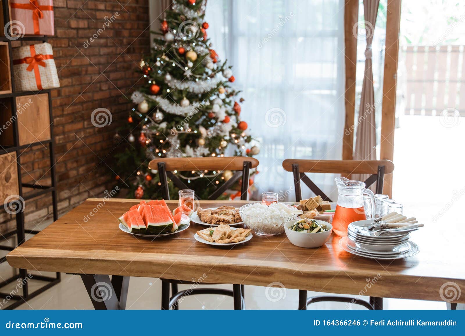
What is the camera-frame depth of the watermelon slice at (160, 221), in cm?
153.2
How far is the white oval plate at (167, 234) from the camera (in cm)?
158.0
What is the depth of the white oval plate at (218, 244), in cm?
148.0
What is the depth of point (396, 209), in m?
1.57
